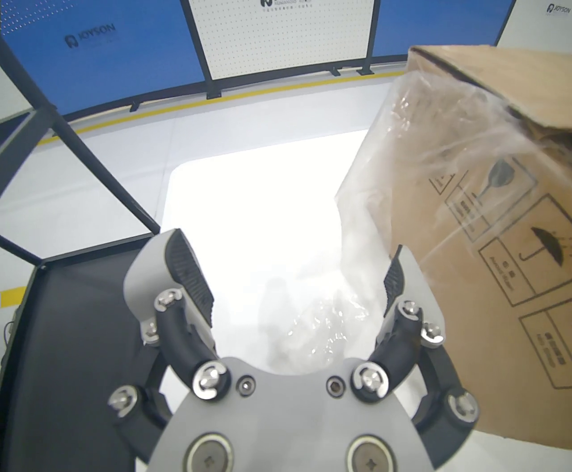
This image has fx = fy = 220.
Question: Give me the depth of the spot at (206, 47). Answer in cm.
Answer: ~161.6 cm.

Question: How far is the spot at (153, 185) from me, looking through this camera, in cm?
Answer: ~127.4 cm.

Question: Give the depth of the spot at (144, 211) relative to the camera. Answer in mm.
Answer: ~495 mm.

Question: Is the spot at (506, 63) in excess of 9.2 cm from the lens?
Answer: Yes.

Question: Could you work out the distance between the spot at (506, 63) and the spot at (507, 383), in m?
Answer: ~0.196 m.

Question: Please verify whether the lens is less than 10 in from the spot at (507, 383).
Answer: Yes.

